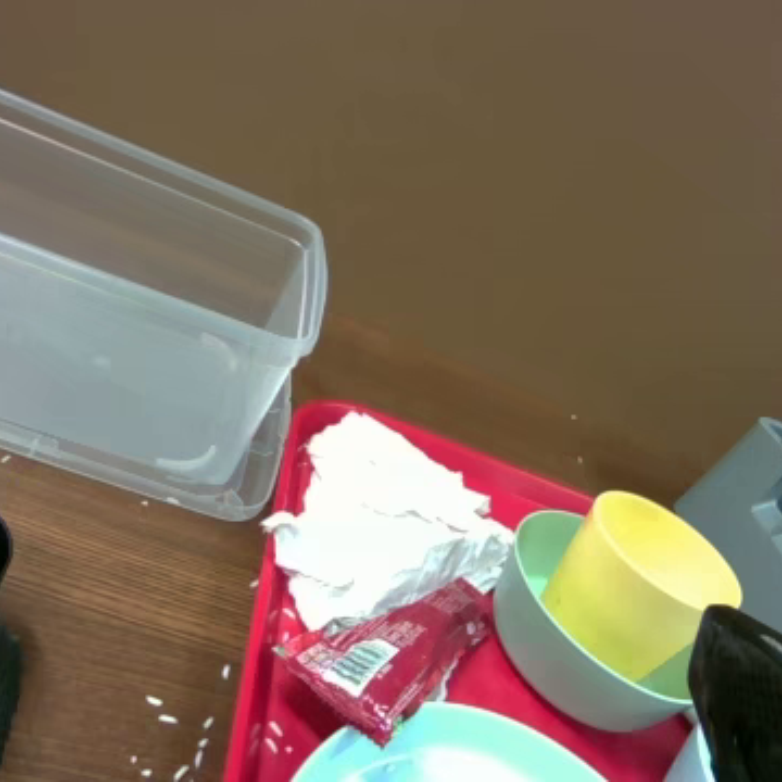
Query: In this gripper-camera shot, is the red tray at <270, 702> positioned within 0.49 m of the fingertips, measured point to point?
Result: Yes.
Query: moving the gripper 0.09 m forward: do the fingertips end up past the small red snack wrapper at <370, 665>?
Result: No.
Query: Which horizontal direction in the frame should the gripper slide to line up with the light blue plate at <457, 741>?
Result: right
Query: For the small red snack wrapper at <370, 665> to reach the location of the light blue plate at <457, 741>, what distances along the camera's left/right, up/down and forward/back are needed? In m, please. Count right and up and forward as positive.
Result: [0.036, -0.034, 0.006]
